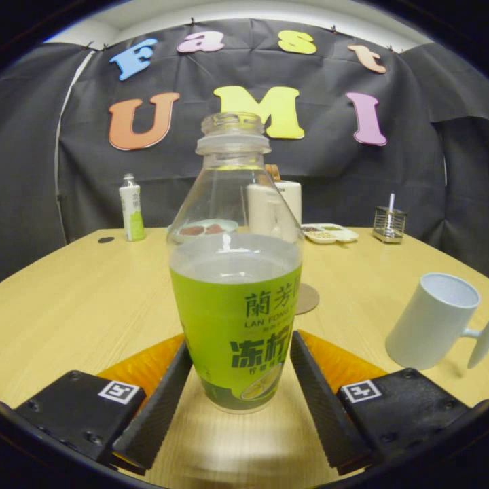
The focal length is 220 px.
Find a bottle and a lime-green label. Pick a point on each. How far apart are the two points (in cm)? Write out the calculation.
Bottle: pixel (233, 233), depth ≈ 7.5 cm
Lime-green label: pixel (236, 314), depth ≈ 7.6 cm
Offset in the image plane ≈ 3.3 cm
Depth offset = 7.6 - 7.5 = 0.1 cm
Straight-line distance = sqrt(offset in the image plane^2 + depth offset^2) = sqrt(3.3^2 + 0.1^2) = 3.3 cm
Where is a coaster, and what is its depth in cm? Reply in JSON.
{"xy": [309, 296], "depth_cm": 28.0}
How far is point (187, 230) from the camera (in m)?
0.08
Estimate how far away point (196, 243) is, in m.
0.08
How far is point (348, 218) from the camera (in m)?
0.76
